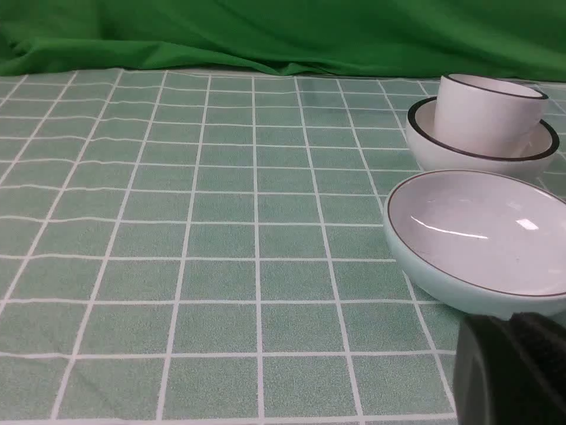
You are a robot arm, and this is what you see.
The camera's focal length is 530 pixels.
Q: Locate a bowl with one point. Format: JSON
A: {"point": [494, 242]}
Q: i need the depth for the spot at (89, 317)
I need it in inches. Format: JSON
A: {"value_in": 11.7}
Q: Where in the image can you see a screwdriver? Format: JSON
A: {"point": null}
